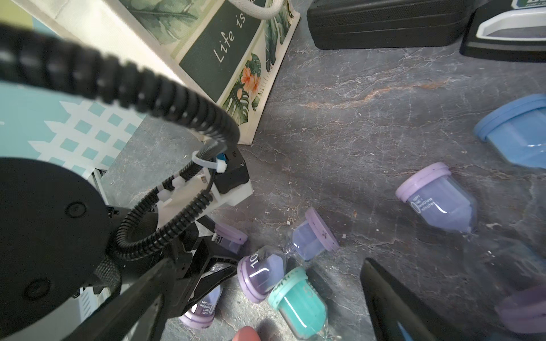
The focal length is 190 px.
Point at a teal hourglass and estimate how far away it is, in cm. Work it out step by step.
Pixel: (297, 303)
Edges: (284, 318), (316, 291)
Size in pixels = sqrt((316 - 284)**2 + (318 - 291)**2) = 42 px
Real size ~ 3.6 cm
Distance = focal length * real size / size in pixels = 190 * 3.6 / 42 = 16.3 cm
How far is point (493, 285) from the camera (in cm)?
14.1
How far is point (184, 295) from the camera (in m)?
0.156
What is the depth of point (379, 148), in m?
0.219
